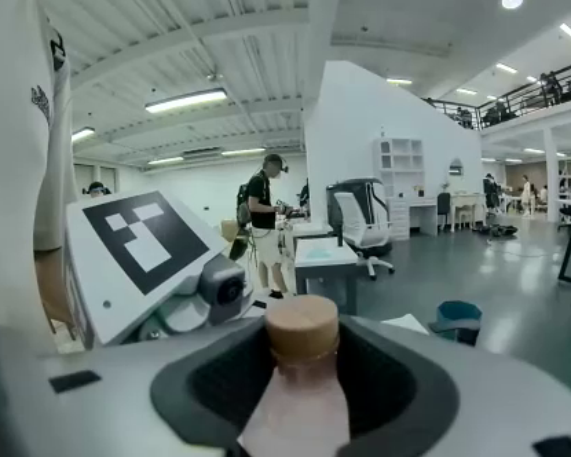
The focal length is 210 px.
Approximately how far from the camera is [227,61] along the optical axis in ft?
6.925

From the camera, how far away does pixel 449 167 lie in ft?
11.663

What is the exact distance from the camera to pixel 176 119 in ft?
11.434

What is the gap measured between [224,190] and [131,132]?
263.2cm

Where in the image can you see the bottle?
(299, 415)

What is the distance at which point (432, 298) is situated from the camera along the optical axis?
58.72 inches

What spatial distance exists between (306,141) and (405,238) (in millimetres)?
2438

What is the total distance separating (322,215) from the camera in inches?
127.53

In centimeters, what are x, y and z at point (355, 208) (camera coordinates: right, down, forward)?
(68.6, -19.3, 195.2)

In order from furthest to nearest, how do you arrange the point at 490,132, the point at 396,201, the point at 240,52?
the point at 490,132 > the point at 396,201 > the point at 240,52

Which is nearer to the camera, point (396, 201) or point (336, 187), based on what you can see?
point (336, 187)

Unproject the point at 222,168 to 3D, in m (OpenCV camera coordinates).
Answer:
(-1.722, -1.593, 5.393)

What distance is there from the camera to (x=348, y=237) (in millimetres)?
2121

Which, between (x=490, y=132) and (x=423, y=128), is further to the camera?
(x=490, y=132)

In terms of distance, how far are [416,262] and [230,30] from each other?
10.617 ft

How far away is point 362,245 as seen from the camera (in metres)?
1.983

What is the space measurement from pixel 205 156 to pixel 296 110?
2.873 metres

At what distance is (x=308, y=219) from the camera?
11.779ft
